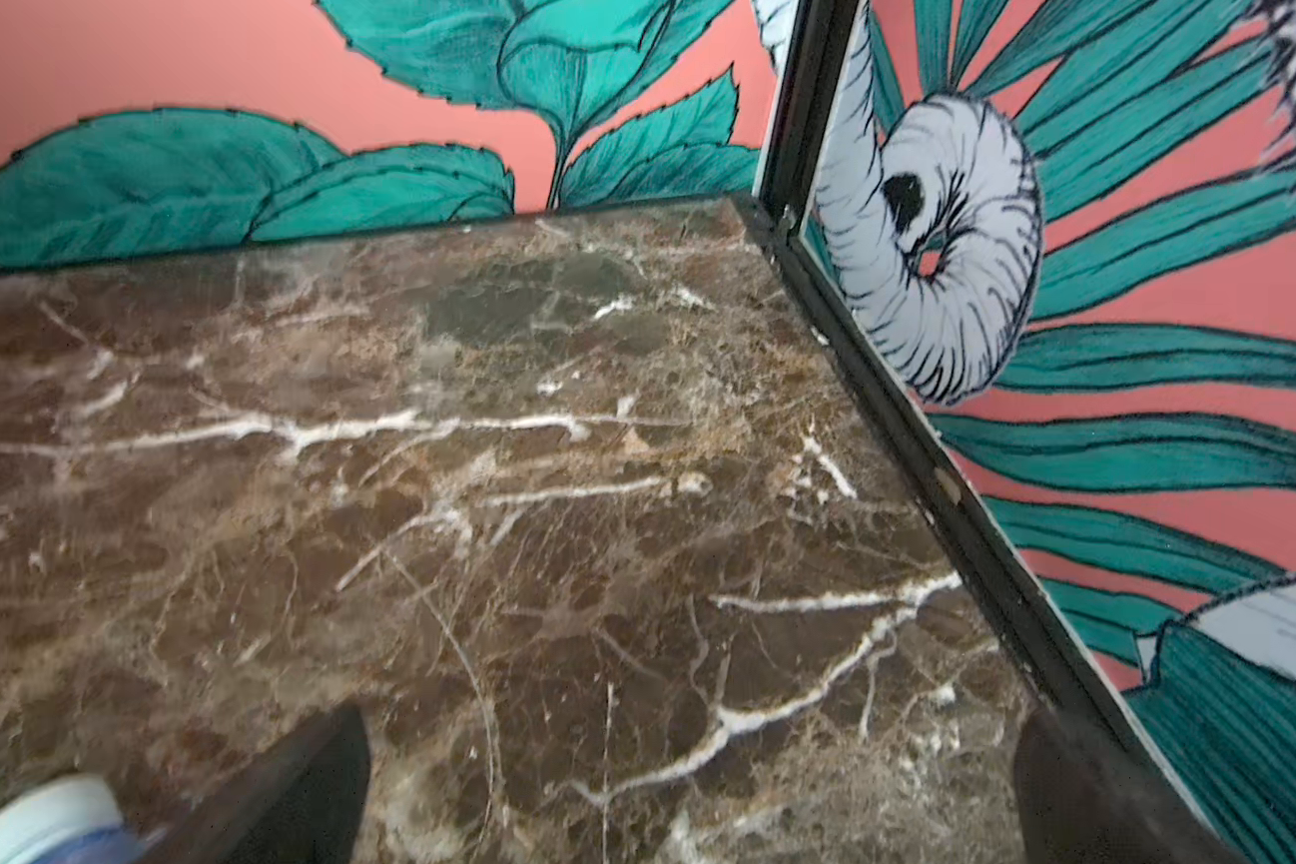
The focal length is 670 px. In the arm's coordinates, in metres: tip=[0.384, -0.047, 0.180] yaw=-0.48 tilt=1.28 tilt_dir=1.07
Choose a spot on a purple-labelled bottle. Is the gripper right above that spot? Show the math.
Purple-labelled bottle: pixel (36, 830)
Where the gripper would land: below the picture
Offset right in the picture ≈ -0.165 m
Offset up in the picture ≈ 0.019 m
Picture right, in the arm's axes = (cos(yaw), sin(yaw)) = (cos(-0.48), sin(-0.48)) = (0.887, -0.462)
Picture up, in the arm's axes = (-sin(yaw), cos(yaw)) = (0.462, 0.887)
Move = offset right · picture right + offset up · picture up = -0.165 · (0.887, -0.462) + 0.019 · (0.462, 0.887) = (-0.138, 0.093) m
Goal = tip + move = (0.384, -0.047) + (-0.138, 0.093) = (0.246, 0.046) m
Distance to move = √((-0.138)² + 0.093²) = 0.166 m
Lined up (within 0.02 m)? 0.166 ≥ 0.02, so no
